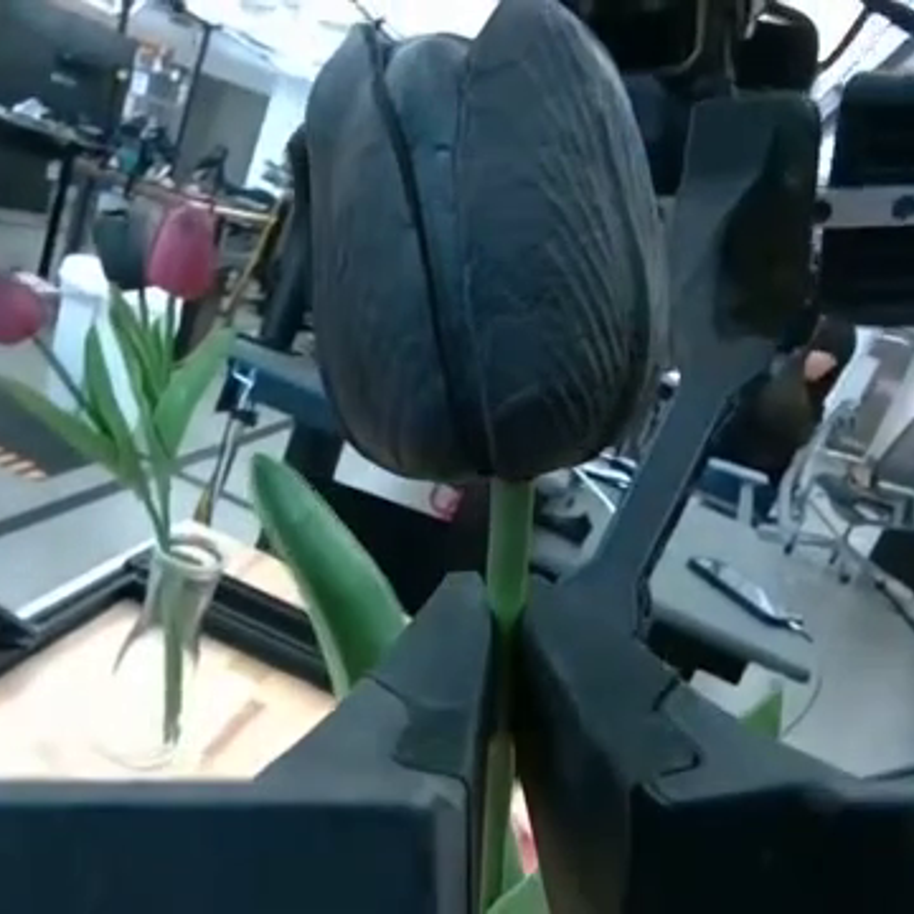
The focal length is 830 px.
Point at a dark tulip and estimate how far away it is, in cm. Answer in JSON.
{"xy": [478, 242], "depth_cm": 8.1}
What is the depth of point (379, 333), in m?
0.085
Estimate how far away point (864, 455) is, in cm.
514.9
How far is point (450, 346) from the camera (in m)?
0.083
